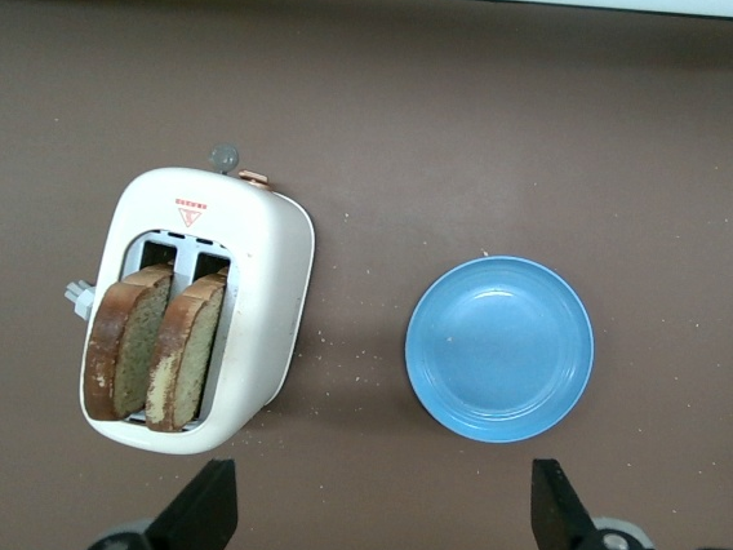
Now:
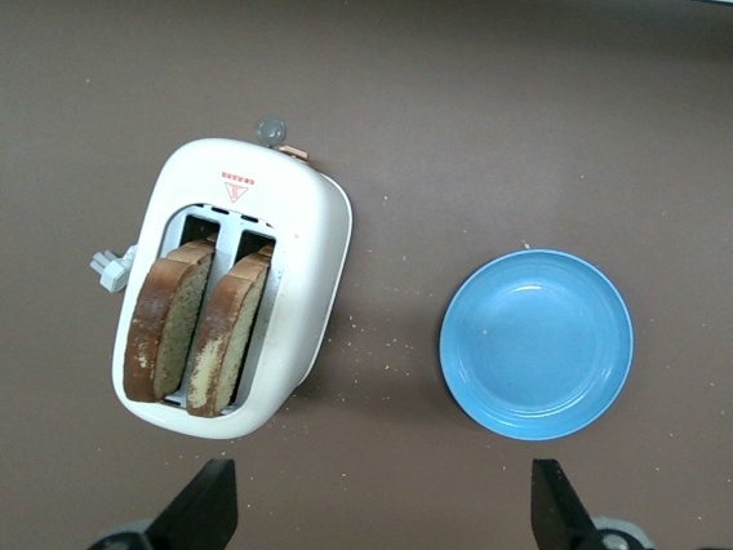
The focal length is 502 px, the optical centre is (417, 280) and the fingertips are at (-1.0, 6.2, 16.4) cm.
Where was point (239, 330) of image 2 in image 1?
[195, 347]
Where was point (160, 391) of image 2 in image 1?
[122, 410]
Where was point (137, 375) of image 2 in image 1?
[96, 394]
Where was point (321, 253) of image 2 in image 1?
[276, 270]
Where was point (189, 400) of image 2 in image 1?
[147, 416]
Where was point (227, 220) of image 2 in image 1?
[184, 243]
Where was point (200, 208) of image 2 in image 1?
[157, 234]
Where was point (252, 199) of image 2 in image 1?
[205, 223]
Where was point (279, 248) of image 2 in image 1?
[234, 268]
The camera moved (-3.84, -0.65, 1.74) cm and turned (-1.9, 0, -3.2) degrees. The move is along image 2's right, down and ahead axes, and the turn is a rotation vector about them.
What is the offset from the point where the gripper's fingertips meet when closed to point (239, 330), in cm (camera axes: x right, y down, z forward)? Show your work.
Same point in image 1: (195, 347)
Lens distortion: small
With the camera's turn undone = (195, 347) rotated by (1.9, 0, 3.2) degrees = (193, 318)
Parallax in x = 193 - 239 = -46 px
Pixels from centre = 193 - 417 = -224 px
Depth = (focal length * move right - pixels from centre * move ahead) / parallax = (502 * (-3.84) - (-224) * 1.74) / (-46) = (-1927.68 - (-389.76)) / (-46) = -1537.92 / (-46) = 33.4 cm
Right of the camera = (x - centre x) * depth / focal length = (239 - 417) * 33.4 / 502 = -11.8 cm
Down from the camera = (y - centre y) * depth / focal length = (330 - 280) * 33.4 / 502 = 3.3 cm
Offset = (right, down, depth) - fingertips = (-11.8, 3.3, 33.4) - (-1.0, 6.2, 16.4) = (-10.8, -2.9, 17.0) cm
Between the fingers? no
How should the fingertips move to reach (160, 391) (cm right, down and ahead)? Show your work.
Same point in image 1: (122, 410)
Lens distortion: small
With the camera's turn undone = (122, 410) rotated by (1.9, 0, 3.2) degrees = (118, 376)
Parallax in x = 118 - 160 = -42 px
Pixels from centre = 118 - 417 = -299 px
Depth = (focal length * move right - pixels from centre * move ahead) / parallax = (502 * (-3.84) - (-299) * 1.74) / (-42) = (-1927.68 - (-520.26)) / (-42) = -1407.42 / (-42) = 33.5 cm
Right of the camera: about -17.3 cm
Down from the camera: about 7.5 cm
Offset = (right, down, depth) - fingertips = (-17.3, 7.5, 33.5) - (-1.0, 6.2, 16.4) = (-16.3, 1.3, 17.1) cm
Between the fingers? no
